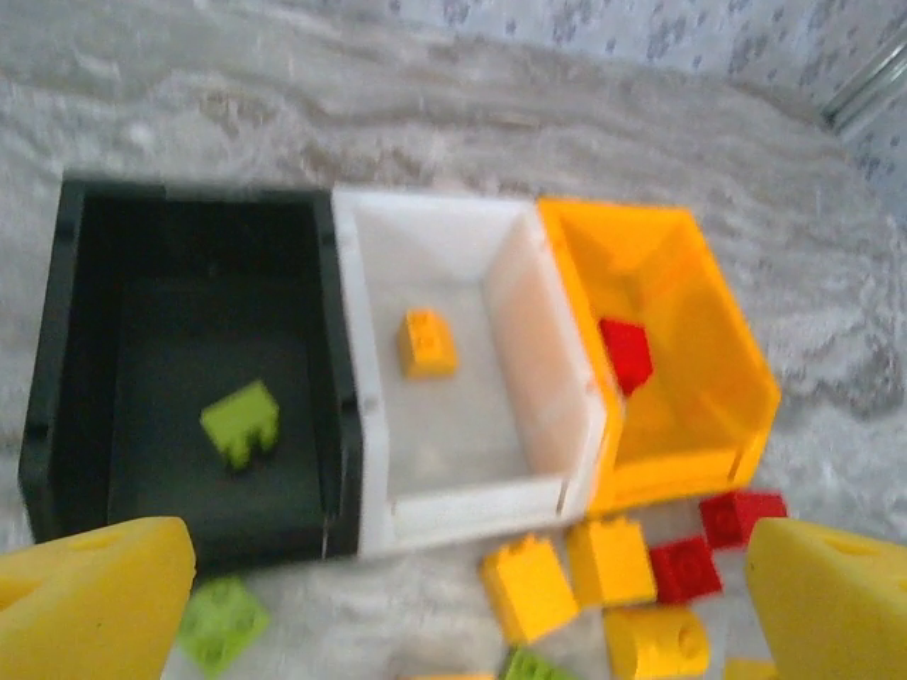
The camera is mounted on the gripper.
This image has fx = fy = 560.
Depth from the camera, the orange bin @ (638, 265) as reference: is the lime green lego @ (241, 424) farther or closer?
Closer.
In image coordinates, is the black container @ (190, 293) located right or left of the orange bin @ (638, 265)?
Left.
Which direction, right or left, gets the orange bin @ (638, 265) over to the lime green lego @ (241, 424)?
Left.
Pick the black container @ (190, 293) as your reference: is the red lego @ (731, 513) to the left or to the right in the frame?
Right.
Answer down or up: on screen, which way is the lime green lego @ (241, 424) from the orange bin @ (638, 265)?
Down.
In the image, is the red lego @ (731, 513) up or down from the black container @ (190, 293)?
Down.
